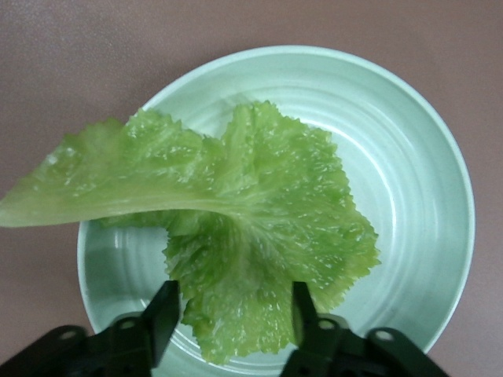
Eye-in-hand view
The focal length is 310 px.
Operator: Which sideways direction should the gripper take to stay clear of the plate at pixel (404, 165)? Return JSON.
Robot: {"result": "left"}
Operator: Straight-line from the fingertips, is the lettuce at pixel (254, 204) at most 40 mm away? Return JSON.
Robot: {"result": false}
Operator: To reach the plate at pixel (404, 165), does the gripper need to move down or up in the image? Return JSON.
Robot: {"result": "up"}
